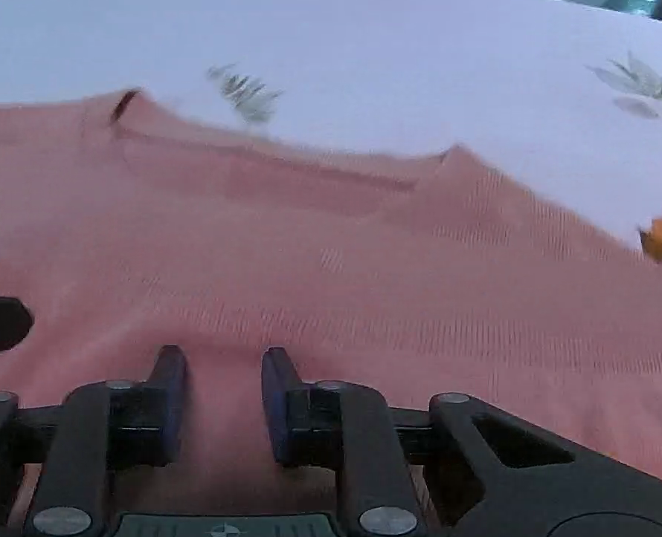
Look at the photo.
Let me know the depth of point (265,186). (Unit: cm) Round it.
Roughly 20cm.

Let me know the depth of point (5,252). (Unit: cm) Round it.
Roughly 16cm.

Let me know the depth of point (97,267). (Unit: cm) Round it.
Roughly 15cm.

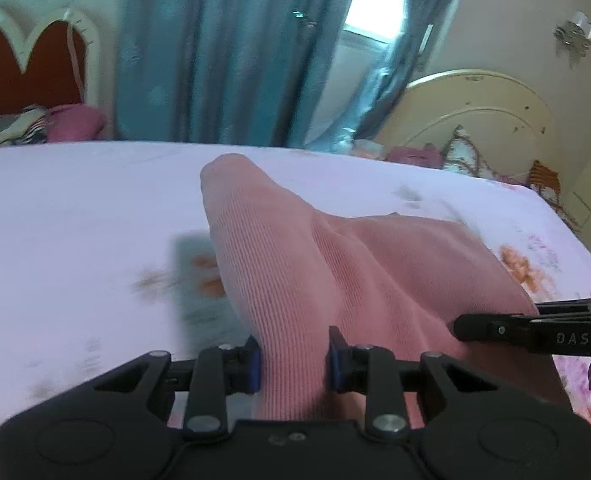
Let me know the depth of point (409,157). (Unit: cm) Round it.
Roughly 143cm.

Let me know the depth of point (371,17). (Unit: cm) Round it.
Roughly 106cm.

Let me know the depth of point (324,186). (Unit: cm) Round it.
Roughly 46cm.

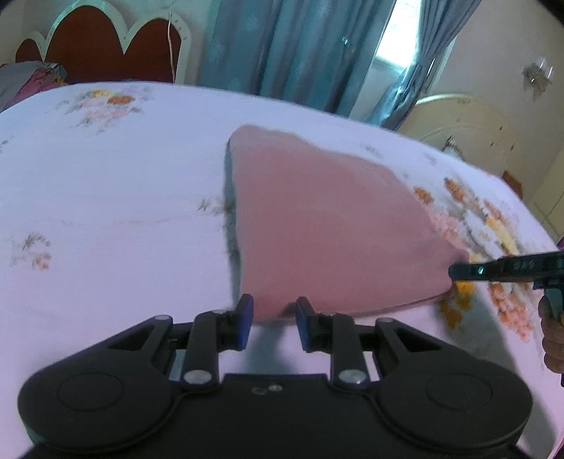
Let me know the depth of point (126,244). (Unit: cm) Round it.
Roughly 18cm.

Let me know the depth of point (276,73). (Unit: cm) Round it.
Roughly 117cm.

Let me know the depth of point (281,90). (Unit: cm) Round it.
Roughly 125cm.

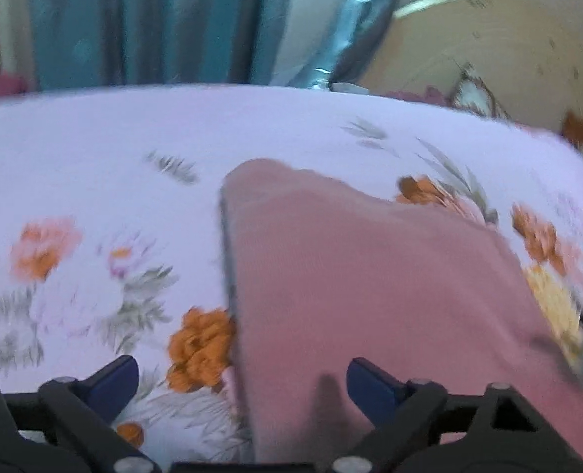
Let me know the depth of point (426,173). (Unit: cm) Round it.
Roughly 38cm.

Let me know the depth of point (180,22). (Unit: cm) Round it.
Roughly 101cm.

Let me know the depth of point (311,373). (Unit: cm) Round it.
Roughly 18cm.

